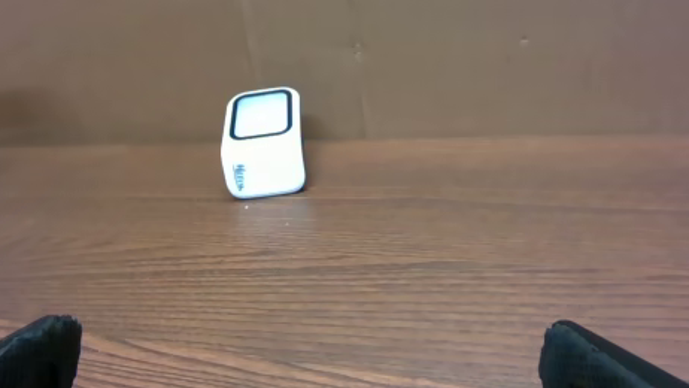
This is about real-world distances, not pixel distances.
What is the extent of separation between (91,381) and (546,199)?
1.354 feet

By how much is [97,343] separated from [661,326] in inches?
15.54

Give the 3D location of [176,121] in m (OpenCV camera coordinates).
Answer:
(-0.258, -0.111, 0.722)

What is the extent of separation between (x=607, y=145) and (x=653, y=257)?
0.203m

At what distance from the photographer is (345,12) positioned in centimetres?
57.4

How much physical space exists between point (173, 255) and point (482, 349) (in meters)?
0.290

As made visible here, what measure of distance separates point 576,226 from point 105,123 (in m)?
0.691

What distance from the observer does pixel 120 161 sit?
689 mm

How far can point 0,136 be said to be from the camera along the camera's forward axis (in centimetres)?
84.6

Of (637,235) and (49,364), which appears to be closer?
(49,364)

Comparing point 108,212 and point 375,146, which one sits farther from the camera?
point 375,146

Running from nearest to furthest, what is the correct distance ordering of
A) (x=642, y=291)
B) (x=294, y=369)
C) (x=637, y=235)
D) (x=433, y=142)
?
(x=294, y=369) → (x=642, y=291) → (x=637, y=235) → (x=433, y=142)

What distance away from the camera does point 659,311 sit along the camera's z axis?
33.7cm

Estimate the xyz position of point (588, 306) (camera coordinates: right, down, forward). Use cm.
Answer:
(16.7, 7.7, 34.8)

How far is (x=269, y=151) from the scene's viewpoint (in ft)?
1.684

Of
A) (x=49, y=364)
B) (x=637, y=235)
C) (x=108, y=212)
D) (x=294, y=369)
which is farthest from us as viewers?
(x=108, y=212)

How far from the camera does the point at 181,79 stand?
68.1 centimetres

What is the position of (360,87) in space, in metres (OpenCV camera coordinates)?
(0.019, -0.138, 0.619)

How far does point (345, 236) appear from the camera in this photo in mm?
455

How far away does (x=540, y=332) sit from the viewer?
0.333 m

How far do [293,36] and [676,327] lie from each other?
1.593ft

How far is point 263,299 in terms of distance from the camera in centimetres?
39.2
